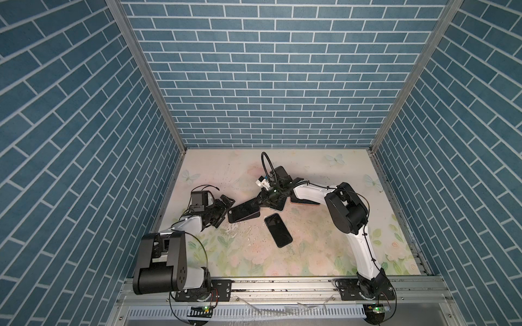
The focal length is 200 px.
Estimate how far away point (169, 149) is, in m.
1.131
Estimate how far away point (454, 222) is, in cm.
72.5
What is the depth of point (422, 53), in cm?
84.1
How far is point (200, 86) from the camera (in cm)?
95.9
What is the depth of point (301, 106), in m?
1.048
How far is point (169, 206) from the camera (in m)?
0.990
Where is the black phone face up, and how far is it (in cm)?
(279, 233), 89.2 cm
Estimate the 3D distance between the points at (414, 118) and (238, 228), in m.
0.962
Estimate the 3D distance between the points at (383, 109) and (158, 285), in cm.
119.1
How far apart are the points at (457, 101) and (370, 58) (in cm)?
36.5
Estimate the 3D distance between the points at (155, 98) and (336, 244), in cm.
108.8
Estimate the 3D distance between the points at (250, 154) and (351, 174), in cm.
59.9
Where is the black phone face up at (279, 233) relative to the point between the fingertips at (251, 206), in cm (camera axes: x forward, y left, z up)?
-2.9, -12.6, -11.5
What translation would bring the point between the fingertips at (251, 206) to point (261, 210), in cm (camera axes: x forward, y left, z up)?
5.1, -4.0, -3.1
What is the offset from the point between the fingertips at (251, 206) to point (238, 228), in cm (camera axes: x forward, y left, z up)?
-0.7, 6.3, -10.2
